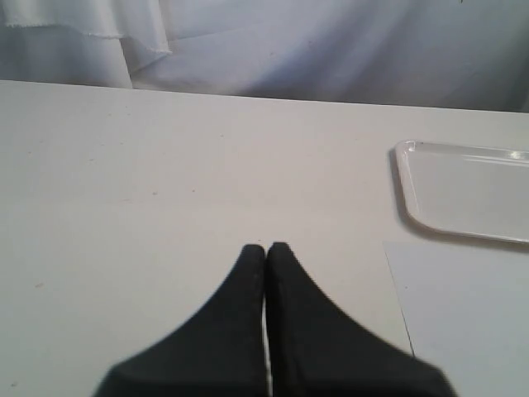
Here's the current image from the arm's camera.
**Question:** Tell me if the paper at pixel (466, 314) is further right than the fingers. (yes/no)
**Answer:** yes

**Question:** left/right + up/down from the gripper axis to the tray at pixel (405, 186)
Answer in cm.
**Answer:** right 16.4; down 10.2

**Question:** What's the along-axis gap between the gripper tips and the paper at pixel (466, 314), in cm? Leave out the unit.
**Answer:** 17.0

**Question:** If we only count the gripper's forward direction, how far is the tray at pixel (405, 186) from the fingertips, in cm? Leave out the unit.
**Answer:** 34.2

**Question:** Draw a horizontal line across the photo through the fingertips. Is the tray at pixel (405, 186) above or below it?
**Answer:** above

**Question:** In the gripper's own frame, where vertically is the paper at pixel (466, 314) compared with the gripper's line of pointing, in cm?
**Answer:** down 14.5

